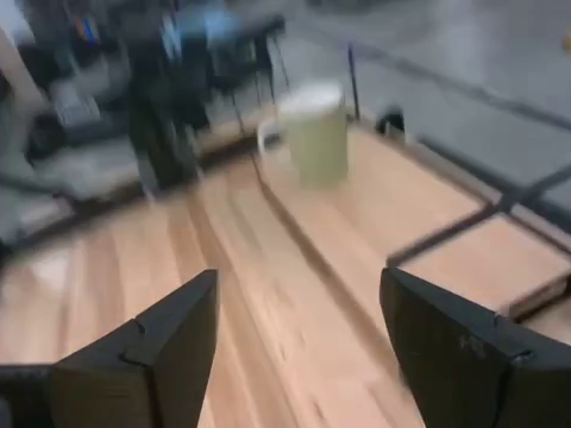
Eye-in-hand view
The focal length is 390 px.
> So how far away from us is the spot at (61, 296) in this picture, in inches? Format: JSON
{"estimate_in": 23.5}
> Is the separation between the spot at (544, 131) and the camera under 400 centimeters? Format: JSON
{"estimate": true}
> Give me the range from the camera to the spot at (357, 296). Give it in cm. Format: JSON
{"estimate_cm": 45.5}
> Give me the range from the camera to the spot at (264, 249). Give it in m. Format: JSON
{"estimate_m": 0.563}
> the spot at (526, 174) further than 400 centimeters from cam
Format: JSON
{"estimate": false}
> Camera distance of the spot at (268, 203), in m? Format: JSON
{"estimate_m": 0.645}
